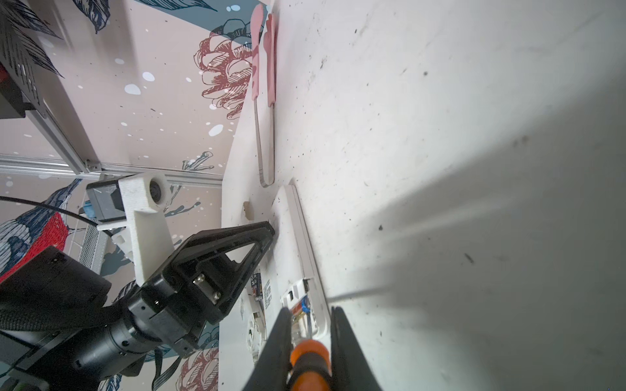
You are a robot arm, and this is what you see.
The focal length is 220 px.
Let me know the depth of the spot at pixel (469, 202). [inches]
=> 3.2
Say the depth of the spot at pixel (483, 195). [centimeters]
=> 7.7
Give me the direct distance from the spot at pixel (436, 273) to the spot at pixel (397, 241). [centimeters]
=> 2.2
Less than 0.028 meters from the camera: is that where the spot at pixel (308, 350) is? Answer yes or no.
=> No.
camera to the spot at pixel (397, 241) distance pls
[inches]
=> 4.3
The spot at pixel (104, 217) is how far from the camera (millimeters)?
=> 178
